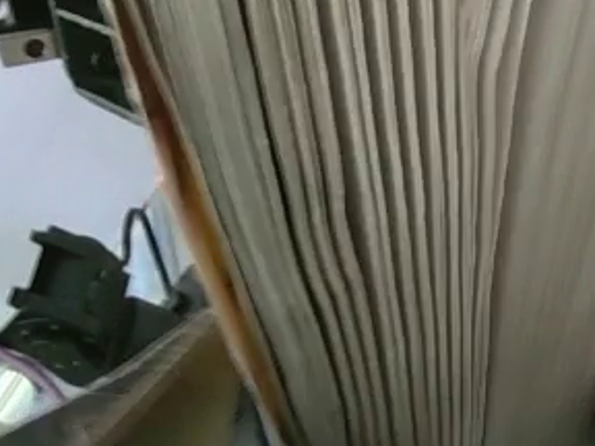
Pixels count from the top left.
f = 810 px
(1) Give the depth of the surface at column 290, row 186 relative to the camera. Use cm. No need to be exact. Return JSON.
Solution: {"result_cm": 9}
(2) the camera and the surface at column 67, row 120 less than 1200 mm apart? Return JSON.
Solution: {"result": true}
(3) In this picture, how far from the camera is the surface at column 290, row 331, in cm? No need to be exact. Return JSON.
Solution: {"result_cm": 10}
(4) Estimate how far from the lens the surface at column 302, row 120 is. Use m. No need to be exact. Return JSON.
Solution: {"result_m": 0.08}
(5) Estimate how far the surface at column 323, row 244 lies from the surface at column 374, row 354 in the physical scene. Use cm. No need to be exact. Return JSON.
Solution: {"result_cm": 2}
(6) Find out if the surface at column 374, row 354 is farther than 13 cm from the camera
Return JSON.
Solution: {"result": false}
